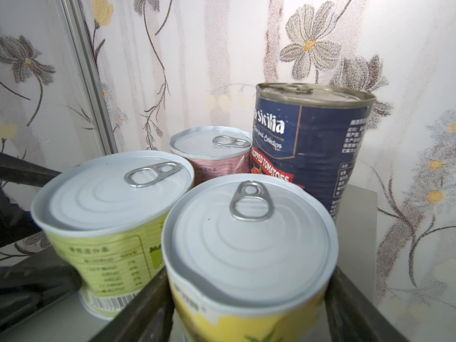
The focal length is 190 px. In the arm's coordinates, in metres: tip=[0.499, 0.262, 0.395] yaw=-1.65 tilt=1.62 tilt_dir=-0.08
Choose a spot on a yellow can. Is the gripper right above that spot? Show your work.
Yellow can: pixel (100, 209)
Going straight down, the gripper lands at: (247, 274)
Error right in the picture ≈ -0.069 m
Error up in the picture ≈ 0.010 m
Picture right, in the arm's axes = (cos(yaw), sin(yaw)) = (cos(-1.65), sin(-1.65)) = (-0.079, -0.997)
Picture up, in the arm's axes = (-sin(yaw), cos(yaw)) = (0.997, -0.079)
Move = error right × picture right + error up × picture up = -0.069 × (-0.079, -0.997) + 0.010 × (0.997, -0.079) = (0.015, 0.068) m
Goal = tip + move = (0.499, 0.262) + (0.015, 0.068) = (0.514, 0.330) m
Distance to move = √(0.015² + 0.068²) = 0.070 m
Lined up (within 0.02 m)? 0.070 ≥ 0.02, so no
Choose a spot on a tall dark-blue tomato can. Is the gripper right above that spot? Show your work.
Tall dark-blue tomato can: pixel (309, 119)
Going straight down, the gripper lands at: (247, 274)
Error right in the picture ≈ 0.029 m
Error up in the picture ≈ 0.029 m
Picture right, in the arm's axes = (cos(yaw), sin(yaw)) = (cos(-1.65), sin(-1.65)) = (-0.079, -0.997)
Picture up, in the arm's axes = (-sin(yaw), cos(yaw)) = (0.997, -0.079)
Move = error right × picture right + error up × picture up = 0.029 × (-0.079, -0.997) + 0.029 × (0.997, -0.079) = (0.027, -0.031) m
Goal = tip + move = (0.499, 0.262) + (0.027, -0.031) = (0.526, 0.231) m
Distance to move = √(0.027² + (-0.031)²) = 0.041 m
Lined up (within 0.02 m)? 0.041 ≥ 0.02, so no
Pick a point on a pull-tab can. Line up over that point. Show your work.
Pull-tab can: pixel (216, 147)
Going straight down, the gripper lands at: (247, 274)
Error right in the picture ≈ -0.026 m
Error up in the picture ≈ 0.087 m
Picture right, in the arm's axes = (cos(yaw), sin(yaw)) = (cos(-1.65), sin(-1.65)) = (-0.079, -0.997)
Picture up, in the arm's axes = (-sin(yaw), cos(yaw)) = (0.997, -0.079)
Move = error right × picture right + error up × picture up = -0.026 × (-0.079, -0.997) + 0.087 × (0.997, -0.079) = (0.089, 0.019) m
Goal = tip + move = (0.499, 0.262) + (0.089, 0.019) = (0.588, 0.281) m
Distance to move = √(0.089² + 0.019²) = 0.091 m
Lined up before moving (within 0.02 m)? 0.091 ≥ 0.02, so no
